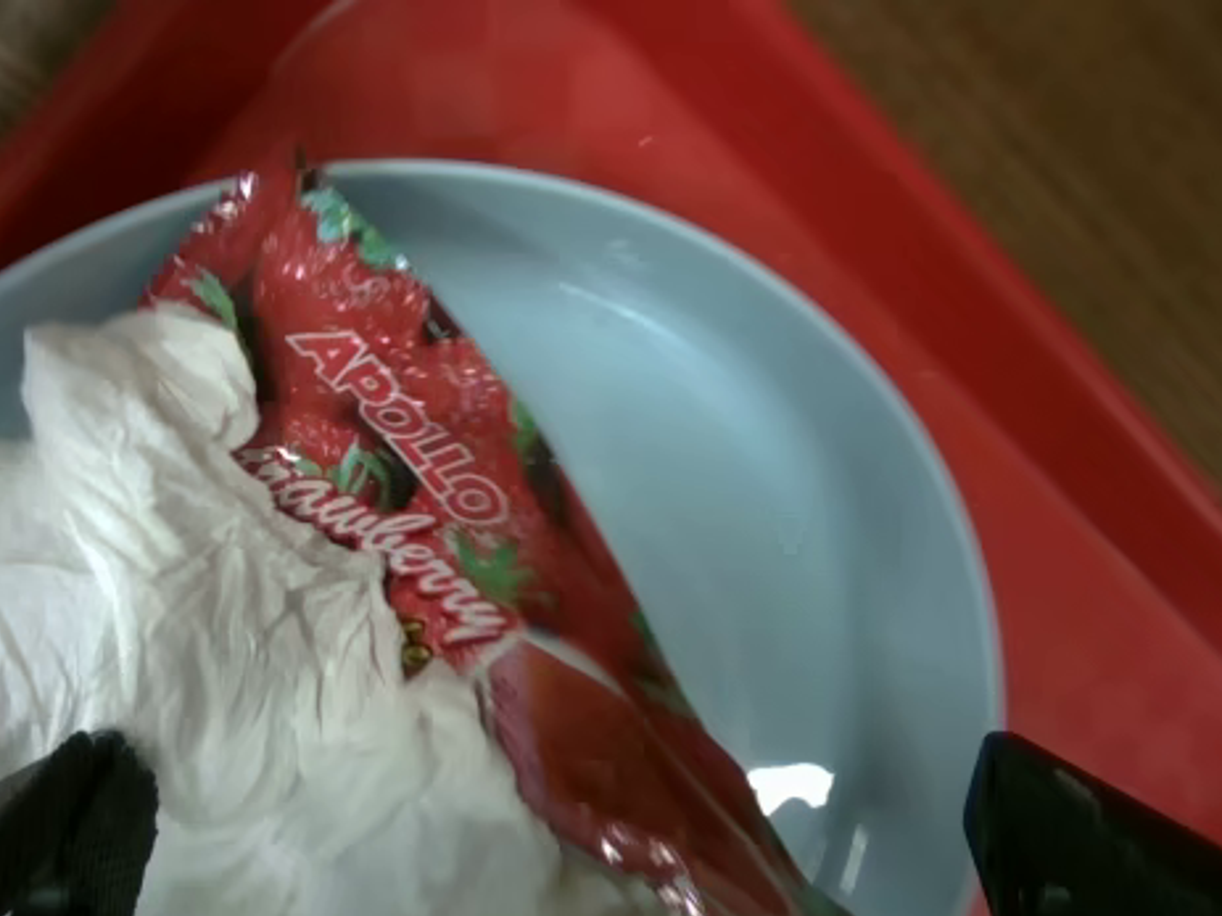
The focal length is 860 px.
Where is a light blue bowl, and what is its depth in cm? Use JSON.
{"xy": [732, 431], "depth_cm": 14.7}
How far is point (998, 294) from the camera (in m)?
0.142
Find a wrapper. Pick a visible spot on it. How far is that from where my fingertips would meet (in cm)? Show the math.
Where the fingertips would meet: pixel (553, 781), depth ≈ 9.5 cm
Wrapper: pixel (397, 452), depth ≈ 10.6 cm
Ahead = object depth - fingertip depth = 10.6 - 9.5 = 1.1 cm
Right of the fingertips ≈ -1.9 cm
Down from the fingertips ≈ -3.7 cm
Straight-line distance = √(ahead² + right² + down²) = √(1.1² + (-1.9)² + (-3.7)²) = 4.3 cm
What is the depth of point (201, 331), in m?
0.101
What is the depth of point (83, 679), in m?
0.097
